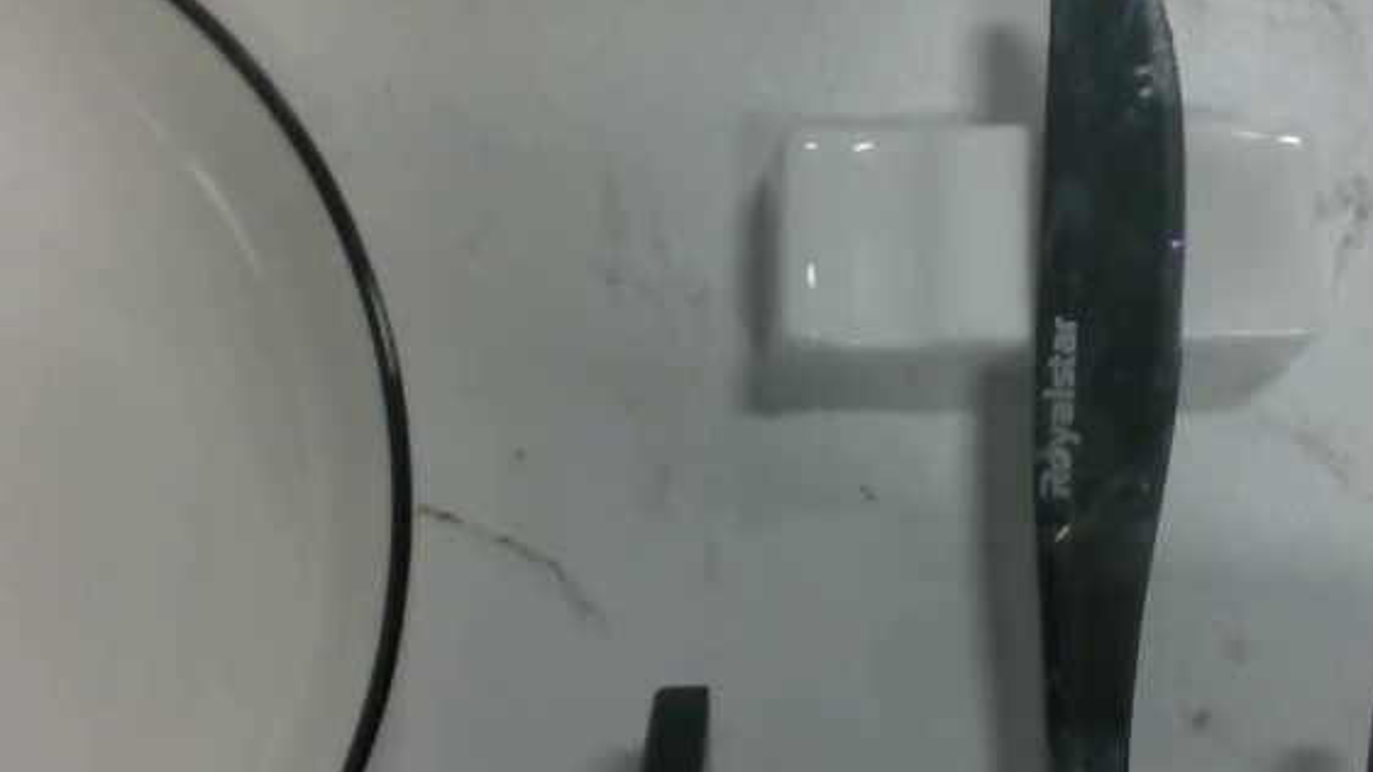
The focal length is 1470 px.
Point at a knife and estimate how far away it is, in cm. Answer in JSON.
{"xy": [1110, 233], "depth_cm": 19.7}
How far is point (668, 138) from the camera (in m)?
0.22
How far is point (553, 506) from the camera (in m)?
0.22
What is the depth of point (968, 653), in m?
0.21
